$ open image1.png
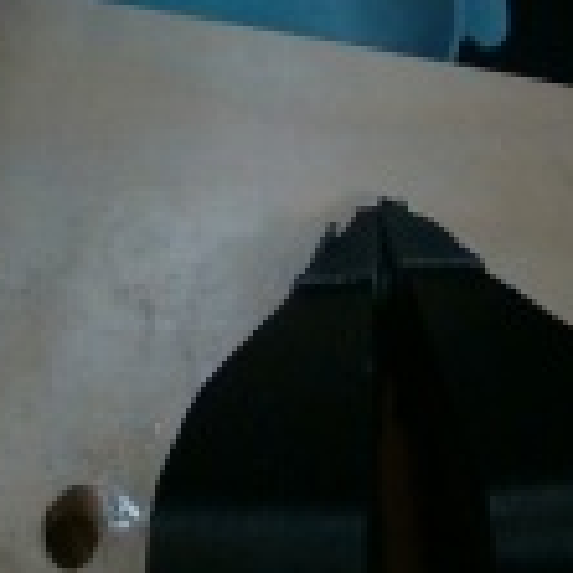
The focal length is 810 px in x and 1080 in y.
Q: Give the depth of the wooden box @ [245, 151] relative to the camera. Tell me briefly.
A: Roughly 13.8 centimetres.
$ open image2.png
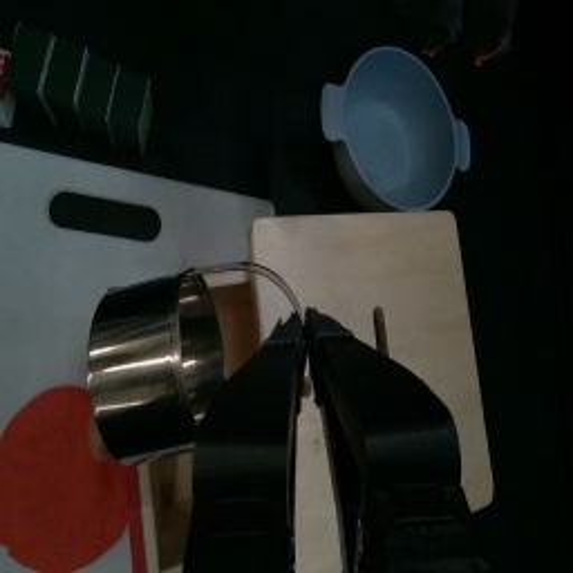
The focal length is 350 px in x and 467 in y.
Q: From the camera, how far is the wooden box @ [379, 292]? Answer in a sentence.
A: The depth is 21.2 centimetres.
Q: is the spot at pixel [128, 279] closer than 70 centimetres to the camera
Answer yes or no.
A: Yes
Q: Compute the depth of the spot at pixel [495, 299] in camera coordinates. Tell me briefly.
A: Maybe 39.2 centimetres.
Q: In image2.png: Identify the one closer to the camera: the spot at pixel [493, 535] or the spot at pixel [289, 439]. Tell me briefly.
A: The spot at pixel [289, 439], I think.
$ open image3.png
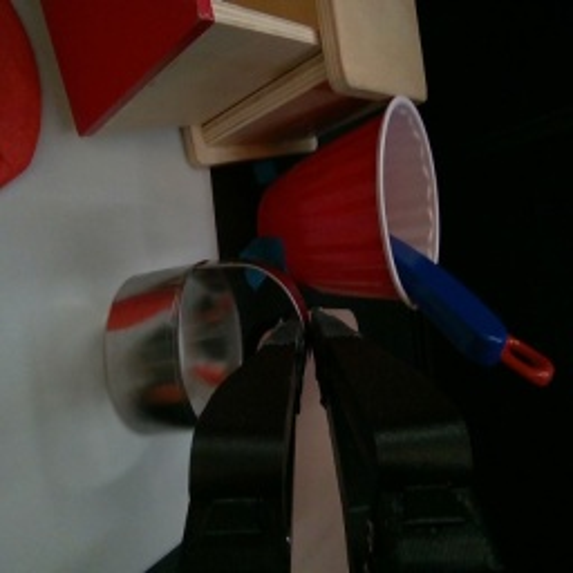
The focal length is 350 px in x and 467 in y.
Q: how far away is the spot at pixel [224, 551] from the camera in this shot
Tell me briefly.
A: 6.5 centimetres from the camera.
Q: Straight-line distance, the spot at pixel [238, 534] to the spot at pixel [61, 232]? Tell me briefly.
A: About 14.2 centimetres.
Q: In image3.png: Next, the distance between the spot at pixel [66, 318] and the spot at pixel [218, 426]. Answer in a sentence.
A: It's about 12.0 centimetres.
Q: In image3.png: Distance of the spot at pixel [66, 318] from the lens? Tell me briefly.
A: Close to 15.8 centimetres.
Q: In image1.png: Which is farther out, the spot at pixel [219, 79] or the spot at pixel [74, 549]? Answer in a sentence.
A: It would be the spot at pixel [219, 79].
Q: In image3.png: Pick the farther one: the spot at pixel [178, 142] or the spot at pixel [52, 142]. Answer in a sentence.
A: The spot at pixel [178, 142] is deeper.
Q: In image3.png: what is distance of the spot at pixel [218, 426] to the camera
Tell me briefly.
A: Somewhere near 7.4 centimetres.
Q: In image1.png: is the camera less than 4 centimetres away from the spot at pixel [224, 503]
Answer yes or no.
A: No
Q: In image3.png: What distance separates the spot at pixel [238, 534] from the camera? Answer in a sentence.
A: The depth is 6.7 centimetres.
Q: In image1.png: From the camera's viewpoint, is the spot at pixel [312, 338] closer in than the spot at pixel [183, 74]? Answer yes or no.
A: Yes
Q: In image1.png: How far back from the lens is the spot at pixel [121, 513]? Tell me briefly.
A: About 11.6 centimetres.
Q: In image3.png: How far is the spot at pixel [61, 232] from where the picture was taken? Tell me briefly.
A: Roughly 15.8 centimetres from the viewpoint.
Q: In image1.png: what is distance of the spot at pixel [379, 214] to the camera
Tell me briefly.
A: Close to 13.5 centimetres.
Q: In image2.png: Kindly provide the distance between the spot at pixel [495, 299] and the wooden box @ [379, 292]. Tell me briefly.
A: 25.5 centimetres or so.
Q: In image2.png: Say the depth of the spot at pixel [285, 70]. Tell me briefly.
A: Close to 34.0 centimetres.
